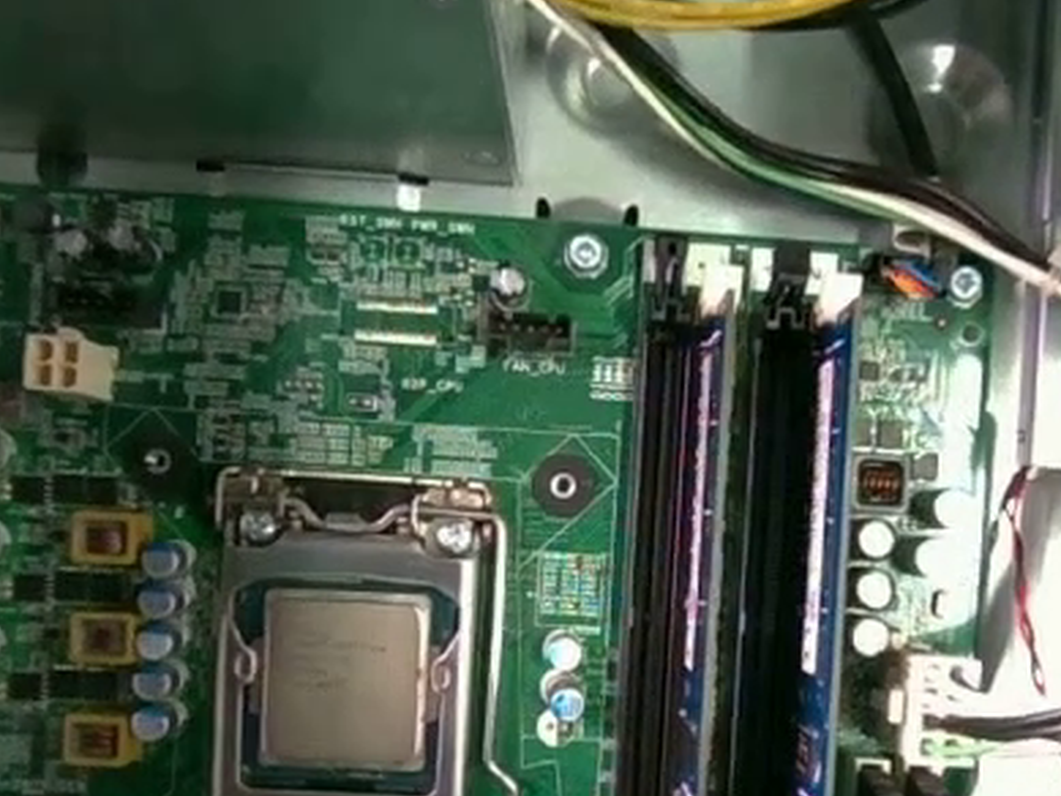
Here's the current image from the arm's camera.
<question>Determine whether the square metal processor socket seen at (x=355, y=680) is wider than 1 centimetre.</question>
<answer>yes</answer>
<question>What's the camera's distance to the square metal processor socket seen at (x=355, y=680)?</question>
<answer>The square metal processor socket seen at (x=355, y=680) appears at a camera distance of 19.6 centimetres.</answer>
